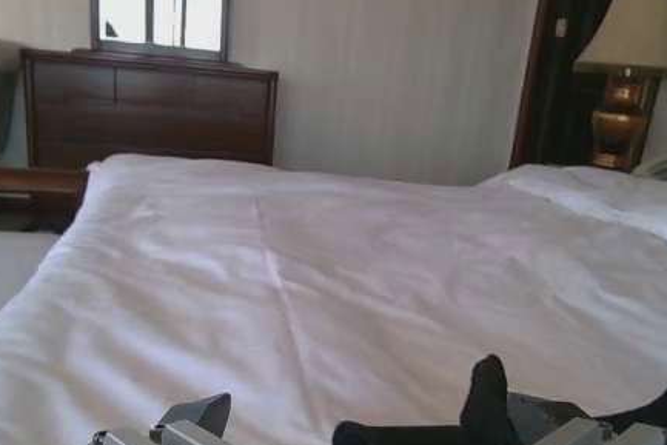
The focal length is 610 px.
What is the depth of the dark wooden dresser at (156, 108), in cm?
277.7
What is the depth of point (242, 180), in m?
1.31
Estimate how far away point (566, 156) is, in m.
3.66
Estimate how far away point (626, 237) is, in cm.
111.4
